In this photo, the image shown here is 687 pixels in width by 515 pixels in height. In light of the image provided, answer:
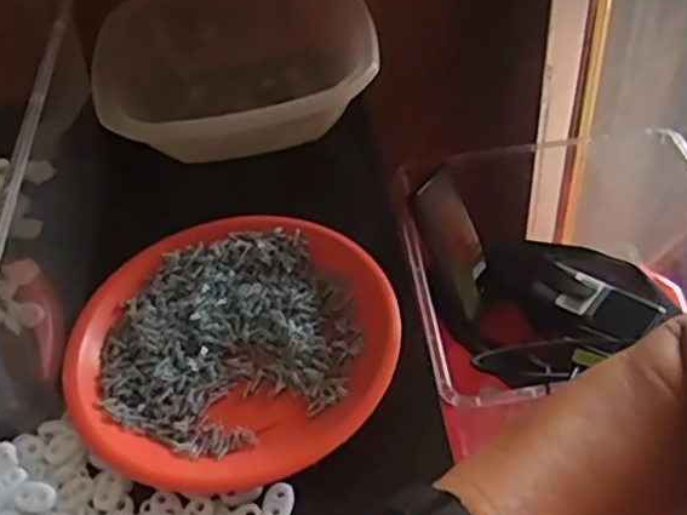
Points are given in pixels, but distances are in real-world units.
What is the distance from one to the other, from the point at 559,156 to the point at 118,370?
535 mm

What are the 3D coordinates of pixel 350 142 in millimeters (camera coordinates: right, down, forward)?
(6, -92, 617)

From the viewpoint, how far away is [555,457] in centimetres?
33.5

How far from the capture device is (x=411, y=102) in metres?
0.852

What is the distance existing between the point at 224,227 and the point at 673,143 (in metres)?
0.518

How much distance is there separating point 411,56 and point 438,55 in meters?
0.028

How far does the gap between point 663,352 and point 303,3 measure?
1.373 feet

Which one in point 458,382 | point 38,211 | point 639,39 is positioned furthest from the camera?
point 639,39

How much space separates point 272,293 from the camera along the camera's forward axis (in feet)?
1.601

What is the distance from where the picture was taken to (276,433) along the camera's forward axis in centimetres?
43.4

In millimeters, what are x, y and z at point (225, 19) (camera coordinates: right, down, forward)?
(-98, -197, 646)

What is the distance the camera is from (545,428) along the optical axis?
0.349 meters

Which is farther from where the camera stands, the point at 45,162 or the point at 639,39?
the point at 639,39

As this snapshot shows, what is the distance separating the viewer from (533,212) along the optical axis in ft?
2.815

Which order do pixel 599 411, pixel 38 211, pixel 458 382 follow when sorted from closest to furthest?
pixel 599 411 → pixel 38 211 → pixel 458 382

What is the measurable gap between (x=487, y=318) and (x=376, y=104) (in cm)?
26.3

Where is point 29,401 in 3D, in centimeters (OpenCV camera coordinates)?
(-17.7, 8.1, 43.4)

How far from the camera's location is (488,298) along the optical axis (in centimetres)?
81.3

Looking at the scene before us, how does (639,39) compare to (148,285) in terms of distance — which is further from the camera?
(639,39)

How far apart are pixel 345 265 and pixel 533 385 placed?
0.691 ft

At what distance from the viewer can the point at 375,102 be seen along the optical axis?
85.0 centimetres

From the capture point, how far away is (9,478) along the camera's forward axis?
415 mm

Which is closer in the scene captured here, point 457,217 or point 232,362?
point 232,362
